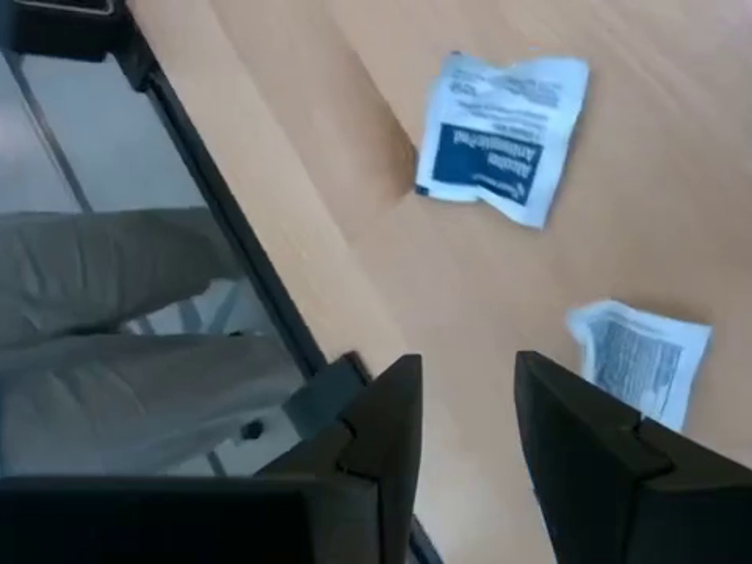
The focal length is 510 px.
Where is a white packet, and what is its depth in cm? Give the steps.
Position in the image: (503, 110)
Edge pixels: (429, 105), (567, 146)
Size in pixels = sqrt((567 - 429)**2 + (146 - 105)**2) = 144 px
Real size ~ 4.6 cm
Distance = focal length * real size / size in pixels = 510 * 4.6 / 144 = 16.3 cm
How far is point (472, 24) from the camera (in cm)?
15.5
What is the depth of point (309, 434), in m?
0.229
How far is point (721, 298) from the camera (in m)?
0.136
